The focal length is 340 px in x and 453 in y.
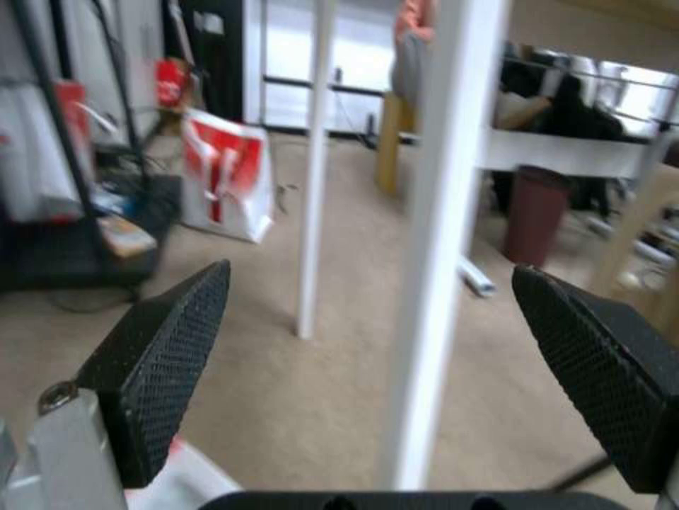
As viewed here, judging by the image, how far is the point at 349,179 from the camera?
200.9 centimetres

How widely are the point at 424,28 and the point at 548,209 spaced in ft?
2.813

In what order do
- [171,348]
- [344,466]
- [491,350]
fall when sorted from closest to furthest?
[171,348], [344,466], [491,350]

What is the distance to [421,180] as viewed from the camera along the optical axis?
0.236m

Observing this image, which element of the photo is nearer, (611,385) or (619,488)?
(611,385)

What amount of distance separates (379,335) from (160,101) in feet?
6.416

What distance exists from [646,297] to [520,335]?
13.74 inches

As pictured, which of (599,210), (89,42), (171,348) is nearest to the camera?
(171,348)

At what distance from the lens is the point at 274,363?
785mm

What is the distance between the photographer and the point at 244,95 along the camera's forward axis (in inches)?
101.49

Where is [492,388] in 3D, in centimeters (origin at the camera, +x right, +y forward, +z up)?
(35.3, 80.4, -23.4)

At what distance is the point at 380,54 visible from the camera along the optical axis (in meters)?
2.844

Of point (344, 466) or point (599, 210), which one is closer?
point (344, 466)

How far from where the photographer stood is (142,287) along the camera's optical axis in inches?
37.27

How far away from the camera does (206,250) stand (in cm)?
115.2

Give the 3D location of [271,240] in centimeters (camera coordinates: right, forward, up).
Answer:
(-25.7, 127.0, 4.0)

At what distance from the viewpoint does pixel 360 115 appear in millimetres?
2931

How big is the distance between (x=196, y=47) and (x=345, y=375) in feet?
7.590

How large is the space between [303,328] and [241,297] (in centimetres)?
22.5

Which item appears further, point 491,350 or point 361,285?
point 361,285

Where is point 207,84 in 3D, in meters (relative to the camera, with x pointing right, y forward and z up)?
(-0.961, 2.452, 0.914)

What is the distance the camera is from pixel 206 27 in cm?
234.4

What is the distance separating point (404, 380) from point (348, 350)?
591mm
